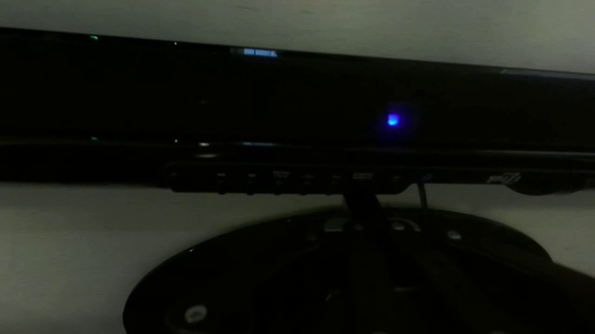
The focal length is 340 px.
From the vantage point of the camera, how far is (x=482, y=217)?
30.0 cm

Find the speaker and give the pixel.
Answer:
[288,97]

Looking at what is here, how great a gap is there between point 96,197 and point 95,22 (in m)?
0.12

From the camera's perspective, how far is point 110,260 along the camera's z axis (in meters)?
0.27

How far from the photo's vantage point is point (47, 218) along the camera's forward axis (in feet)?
0.80

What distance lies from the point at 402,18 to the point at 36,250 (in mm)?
306

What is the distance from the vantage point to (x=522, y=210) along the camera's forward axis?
304 mm

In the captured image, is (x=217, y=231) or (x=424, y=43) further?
(x=217, y=231)

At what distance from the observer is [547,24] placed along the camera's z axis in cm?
22.3

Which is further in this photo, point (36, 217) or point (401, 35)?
point (36, 217)

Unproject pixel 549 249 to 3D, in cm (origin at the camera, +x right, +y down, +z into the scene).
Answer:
(24.5, 8.0, 33.4)

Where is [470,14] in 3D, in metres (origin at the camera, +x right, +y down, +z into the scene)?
(0.107, -0.097, 0.213)

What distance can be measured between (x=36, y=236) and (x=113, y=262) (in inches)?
2.19

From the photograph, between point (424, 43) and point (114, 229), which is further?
point (114, 229)

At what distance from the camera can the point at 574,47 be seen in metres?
0.23

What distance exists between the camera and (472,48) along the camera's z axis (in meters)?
0.22

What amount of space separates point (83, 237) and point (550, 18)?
358 millimetres

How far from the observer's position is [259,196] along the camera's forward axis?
261mm
